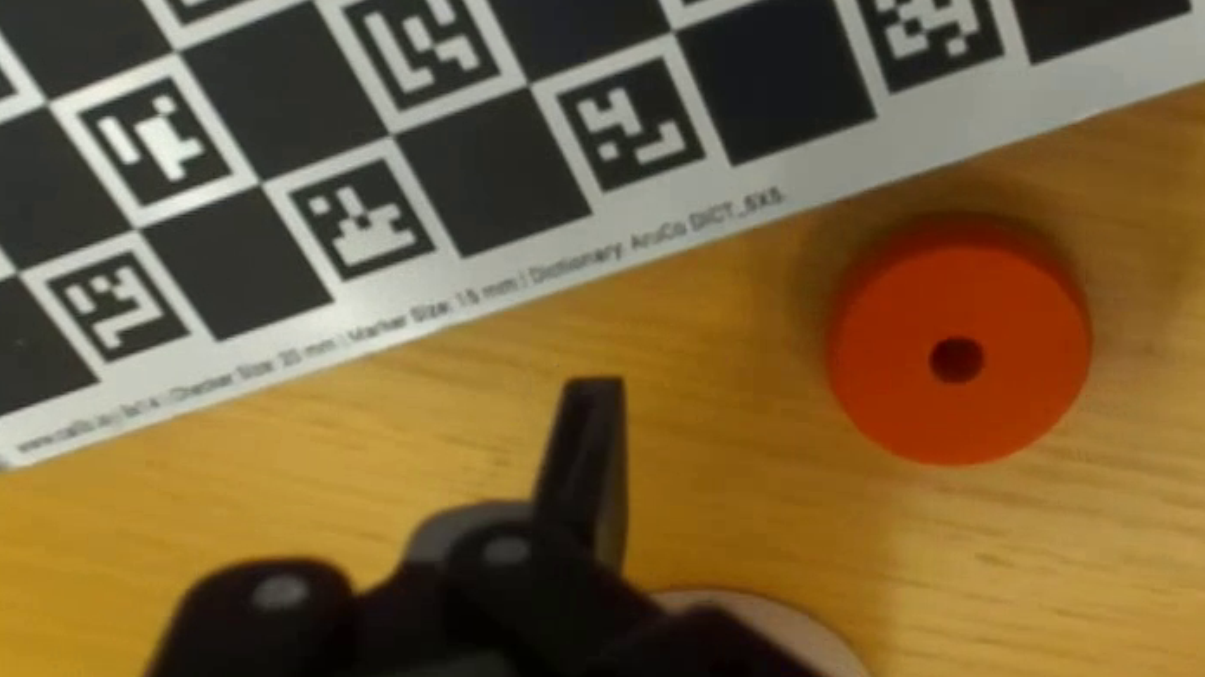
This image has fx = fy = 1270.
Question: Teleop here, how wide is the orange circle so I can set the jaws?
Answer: 3.6 centimetres

